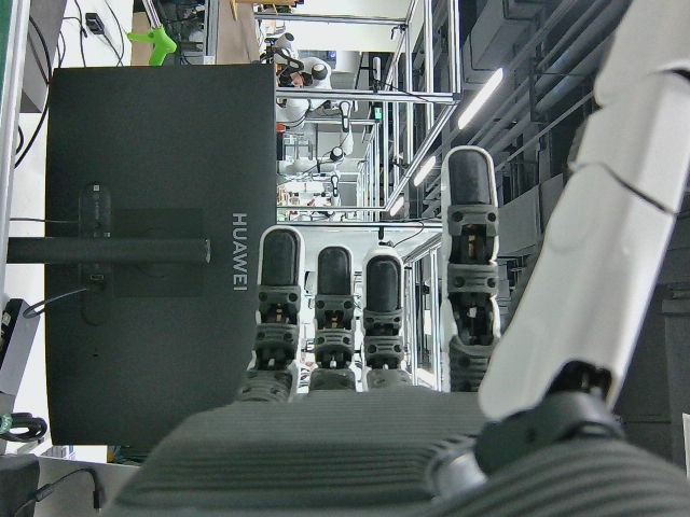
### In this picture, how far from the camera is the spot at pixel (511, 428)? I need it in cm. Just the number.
8.4

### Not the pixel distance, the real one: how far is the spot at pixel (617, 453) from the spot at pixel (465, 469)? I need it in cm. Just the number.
2.6

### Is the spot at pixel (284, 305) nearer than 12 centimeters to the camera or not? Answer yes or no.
no

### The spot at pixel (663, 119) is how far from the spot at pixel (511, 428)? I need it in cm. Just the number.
5.8

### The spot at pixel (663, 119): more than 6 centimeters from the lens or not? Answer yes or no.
yes

